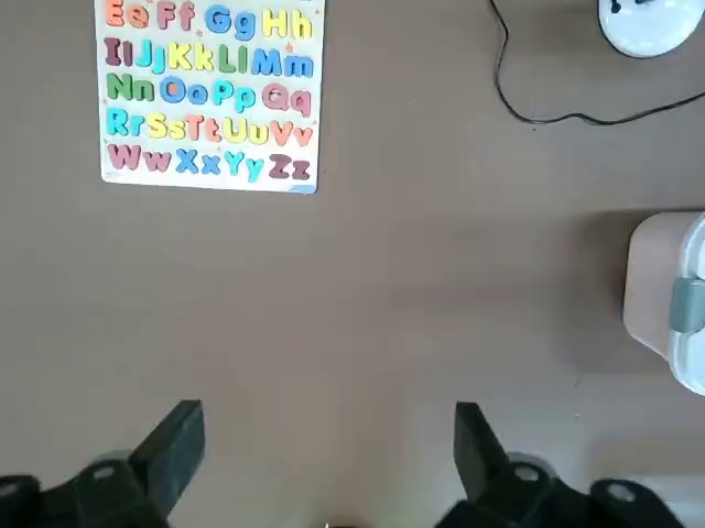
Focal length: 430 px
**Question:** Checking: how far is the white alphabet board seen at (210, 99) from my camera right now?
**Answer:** 0.579 m

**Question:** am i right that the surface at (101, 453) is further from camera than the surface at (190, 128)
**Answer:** yes

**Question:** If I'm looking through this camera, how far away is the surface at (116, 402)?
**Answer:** 0.661 m

